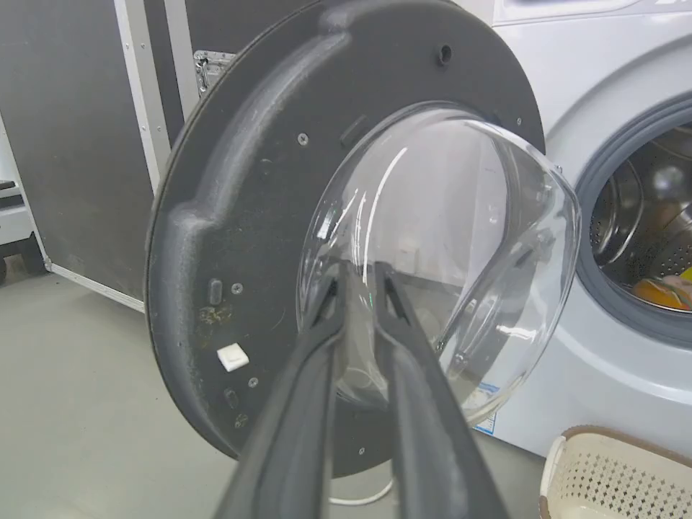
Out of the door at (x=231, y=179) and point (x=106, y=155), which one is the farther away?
Point (x=106, y=155) is more distant.

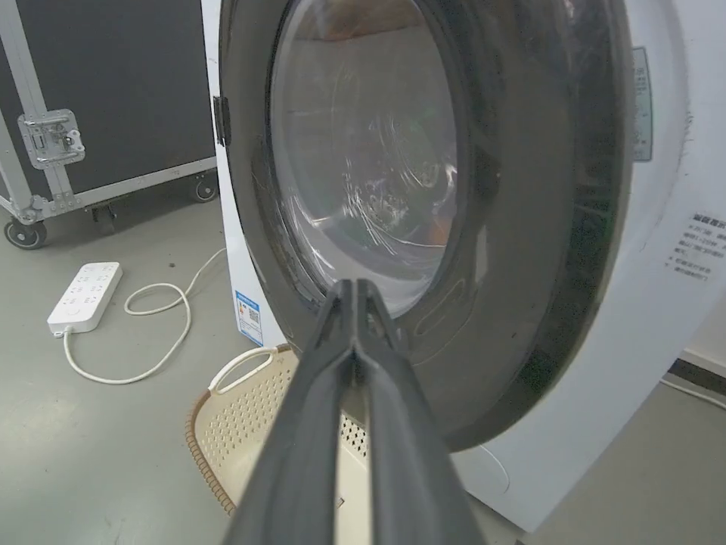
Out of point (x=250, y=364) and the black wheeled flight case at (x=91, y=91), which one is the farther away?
The black wheeled flight case at (x=91, y=91) is more distant.

